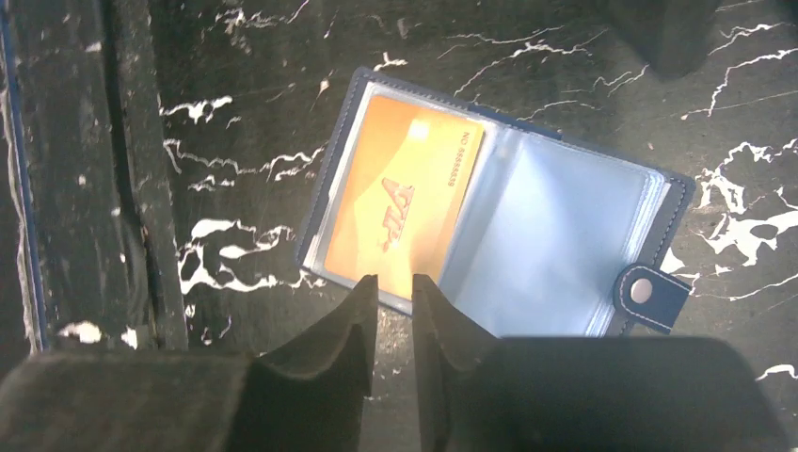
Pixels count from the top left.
Is a rightward sweep from the image centre the one that risks meeting the card holder @ (x=566, y=214)?
yes
After a vertical flip of this frame, where would the card holder @ (x=566, y=214) appear: left or right?
right
